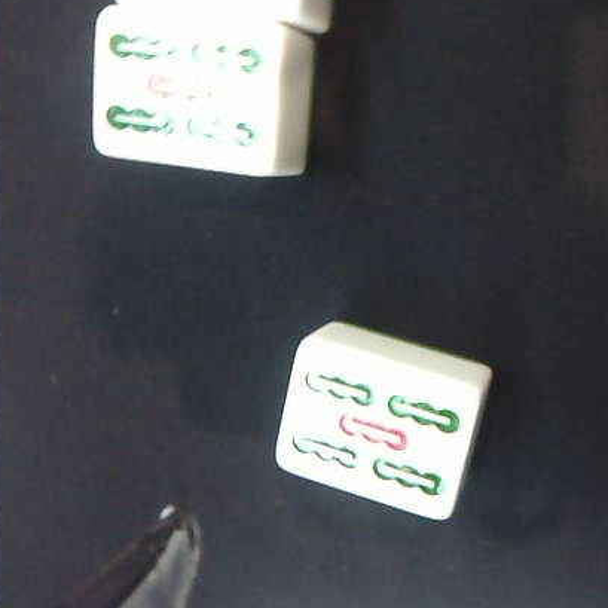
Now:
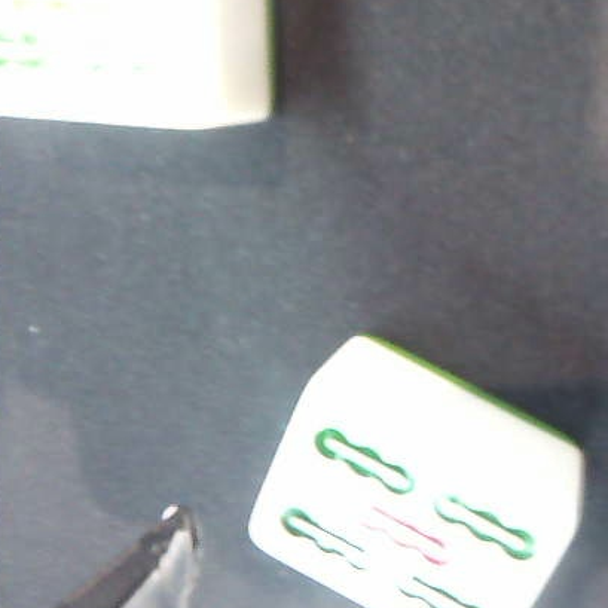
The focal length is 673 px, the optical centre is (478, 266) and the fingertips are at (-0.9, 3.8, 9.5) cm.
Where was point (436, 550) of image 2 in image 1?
[395, 439]
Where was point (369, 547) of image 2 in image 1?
[353, 449]
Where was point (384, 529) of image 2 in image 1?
[360, 433]
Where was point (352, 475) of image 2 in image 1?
[334, 400]
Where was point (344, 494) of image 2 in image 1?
[331, 415]
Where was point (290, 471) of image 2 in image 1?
[296, 409]
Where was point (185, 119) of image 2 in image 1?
[245, 170]
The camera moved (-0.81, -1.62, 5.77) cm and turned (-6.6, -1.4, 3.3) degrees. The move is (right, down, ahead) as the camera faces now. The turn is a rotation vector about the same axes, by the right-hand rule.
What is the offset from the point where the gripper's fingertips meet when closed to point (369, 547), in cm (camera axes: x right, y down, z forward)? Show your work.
Same point in image 1: (353, 449)
Lens distortion: small
Corrected for the turn = (353, 449) rotated by (6.6, 1.4, -3.3) degrees = (381, 374)
Disparity in y = 374 - 547 = -173 px
Pixels from centre = 374 - 266 = 108 px
Depth = (focal length × move down - pixels from centre × move ahead) / disparity = (673 × (-1.62) - 108 × 5.77) / (-173) = (-1090.26 - 623.16) / (-173) = -1713.42 / (-173) = 9.9 cm
Right of the camera = (x - centre x) × depth / focal length = (369 - 478) × 9.9 / 673 = -1.6 cm
Down from the camera = (y - centre y) × depth / focal length = (547 - 266) × 9.9 / 673 = 4.1 cm
From the fingertips = (right, down, depth) - fingertips = (-1.6, 4.1, 9.9) - (-0.9, 3.8, 9.5) = (-0.7, 0.3, 0.4) cm
Would the fingertips close on that exact spot? yes
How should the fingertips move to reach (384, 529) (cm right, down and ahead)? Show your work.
Same point in image 1: (360, 433)
Lens distortion: small
Corrected for the turn = (360, 433) rotated by (6.6, 1.4, -3.3) degrees = (387, 358)
Disparity in y = 358 - 529 = -171 px
Pixels from centre = 358 - 266 = 92 px
Depth = (focal length × move down - pixels from centre × move ahead) / disparity = (673 × (-1.62) - 92 × 5.77) / (-171) = (-1090.26 - 530.84) / (-171) = -1621.1 / (-171) = 9.5 cm
Right of the camera = (x - centre x) × depth / focal length = (384 - 478) × 9.5 / 673 = -1.3 cm
Down from the camera = (y - centre y) × depth / focal length = (529 - 266) × 9.5 / 673 = 3.7 cm
From the fingertips = (right, down, depth) - fingertips = (-1.3, 3.7, 9.5) - (-0.9, 3.8, 9.5) = (-0.4, -0.1, 0.0) cm
Would the fingertips close on that exact spot? yes
